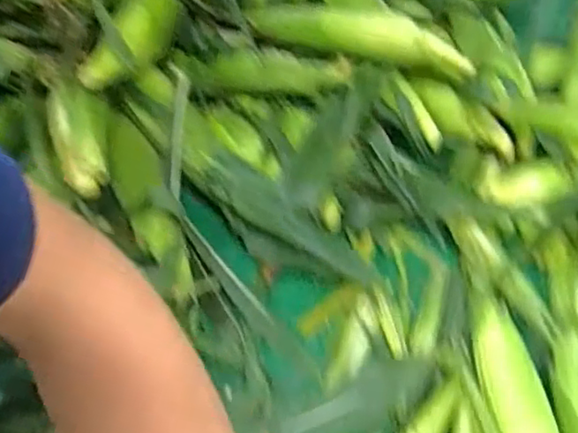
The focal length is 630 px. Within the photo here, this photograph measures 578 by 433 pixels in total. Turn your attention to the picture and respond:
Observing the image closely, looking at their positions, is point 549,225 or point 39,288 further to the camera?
point 549,225

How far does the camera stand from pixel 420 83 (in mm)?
730

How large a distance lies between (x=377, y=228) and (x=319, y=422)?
0.22 m

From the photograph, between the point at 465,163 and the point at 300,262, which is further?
the point at 465,163

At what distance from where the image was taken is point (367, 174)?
0.68 meters

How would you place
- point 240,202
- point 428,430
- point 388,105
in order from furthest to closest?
point 388,105, point 240,202, point 428,430

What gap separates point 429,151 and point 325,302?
0.682 feet

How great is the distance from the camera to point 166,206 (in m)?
0.62

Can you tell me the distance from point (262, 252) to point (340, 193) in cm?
10.7

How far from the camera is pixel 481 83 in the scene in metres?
0.69

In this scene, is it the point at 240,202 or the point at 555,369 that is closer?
the point at 555,369

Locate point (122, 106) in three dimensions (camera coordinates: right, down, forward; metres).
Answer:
(-0.172, -0.115, 0.676)

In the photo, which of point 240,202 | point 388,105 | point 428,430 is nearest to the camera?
point 428,430

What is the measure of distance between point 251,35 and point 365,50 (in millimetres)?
133

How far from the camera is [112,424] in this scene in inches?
11.38

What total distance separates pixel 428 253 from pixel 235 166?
22.3cm

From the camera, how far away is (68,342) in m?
0.29

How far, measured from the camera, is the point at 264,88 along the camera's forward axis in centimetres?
71.8

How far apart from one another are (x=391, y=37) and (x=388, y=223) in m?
0.22

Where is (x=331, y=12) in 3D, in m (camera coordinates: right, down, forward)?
(0.050, -0.231, 0.711)

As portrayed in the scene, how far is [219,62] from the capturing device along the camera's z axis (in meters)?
0.72

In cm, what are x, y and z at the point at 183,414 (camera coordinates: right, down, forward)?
(-4.7, 8.9, 28.9)

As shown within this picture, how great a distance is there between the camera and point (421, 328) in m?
0.60
